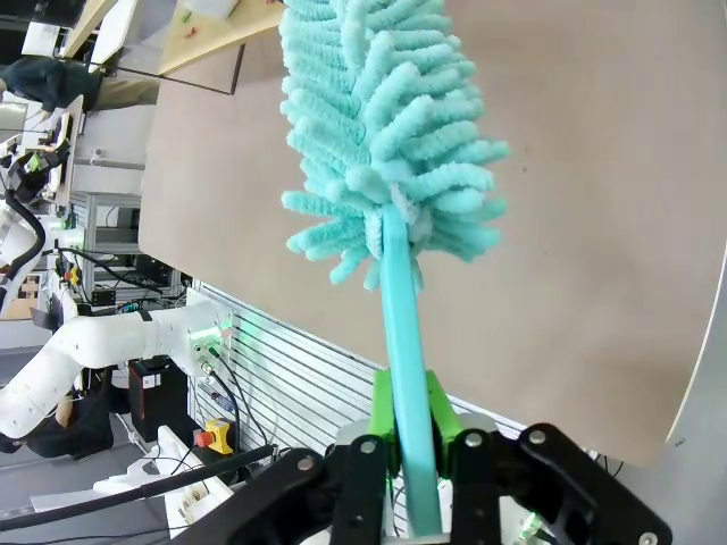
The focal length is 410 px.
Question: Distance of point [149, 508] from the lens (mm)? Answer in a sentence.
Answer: From the lens, point [149, 508] is about 2597 mm away.

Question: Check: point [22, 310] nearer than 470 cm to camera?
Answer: Yep

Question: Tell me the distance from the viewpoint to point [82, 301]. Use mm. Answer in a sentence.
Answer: Point [82, 301] appears at a camera distance of 2098 mm.

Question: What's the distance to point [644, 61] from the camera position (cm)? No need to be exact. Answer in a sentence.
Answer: The camera sees point [644, 61] at a depth of 29 cm.

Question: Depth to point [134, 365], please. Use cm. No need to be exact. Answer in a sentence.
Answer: Along the camera's viewing axis, point [134, 365] is 211 cm out.

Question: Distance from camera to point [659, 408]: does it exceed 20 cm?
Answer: Yep

